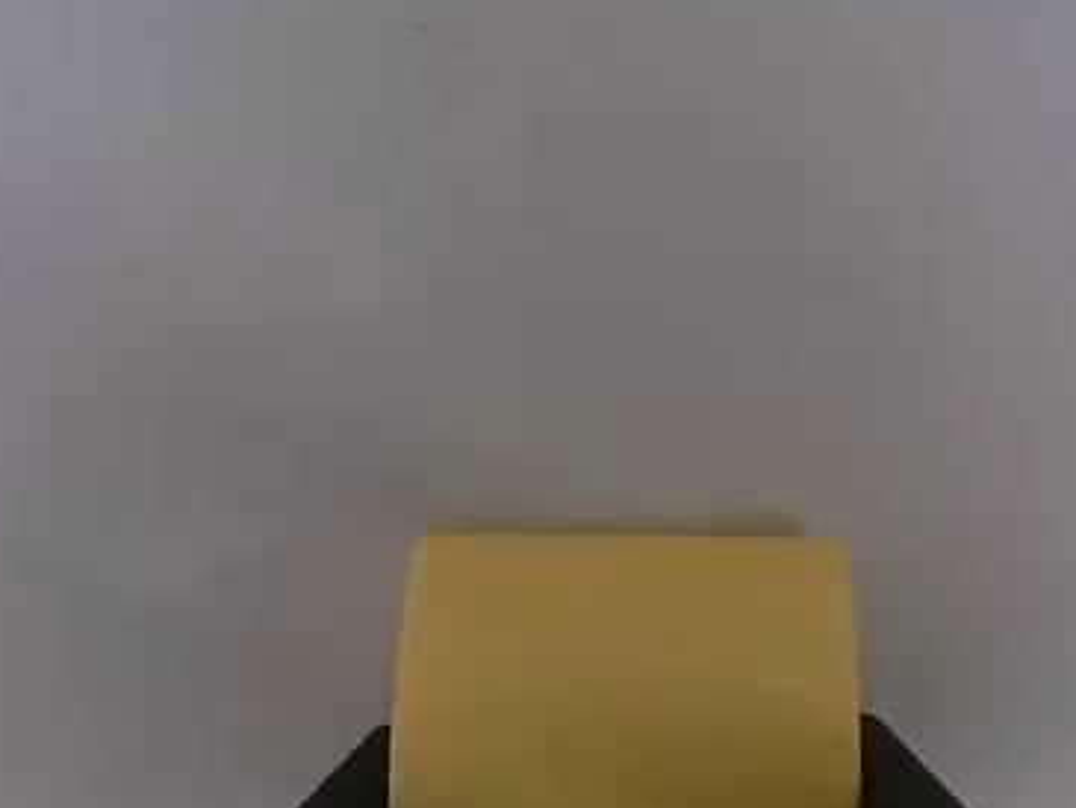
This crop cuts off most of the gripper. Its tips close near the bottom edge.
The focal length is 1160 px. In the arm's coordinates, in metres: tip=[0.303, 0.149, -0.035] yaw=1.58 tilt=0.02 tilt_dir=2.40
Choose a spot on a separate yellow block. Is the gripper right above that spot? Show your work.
Separate yellow block: pixel (623, 729)
Where the gripper would land: (628, 785)
Error right in the picture ≈ 0.000 m
Error up in the picture ≈ 0.014 m
Picture right, in the arm's axes = (cos(yaw), sin(yaw)) = (cos(1.58), sin(1.58)) = (-0.009, 1.000)
Picture up, in the arm's axes = (-sin(yaw), cos(yaw)) = (-1.000, -0.009)
Move = error right · picture right + error up · picture up = 0.000 · (-0.009, 1.000) + 0.014 · (-1.000, -0.009) = (-0.014, 0.000) m
Goal = tip + move = (0.303, 0.149) + (-0.014, 0.000) = (0.289, 0.149) m
Distance to move = √((-0.014)² + 0.000²) = 0.014 m
Lined up (within 0.02 m)? 0.014 < 0.02, so yes
